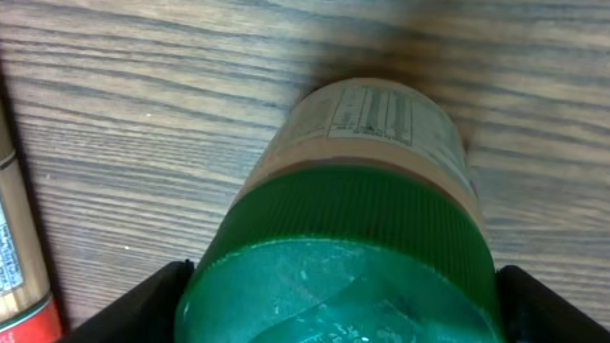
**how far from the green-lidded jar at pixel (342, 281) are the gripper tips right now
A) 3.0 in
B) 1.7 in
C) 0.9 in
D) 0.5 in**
C) 0.9 in

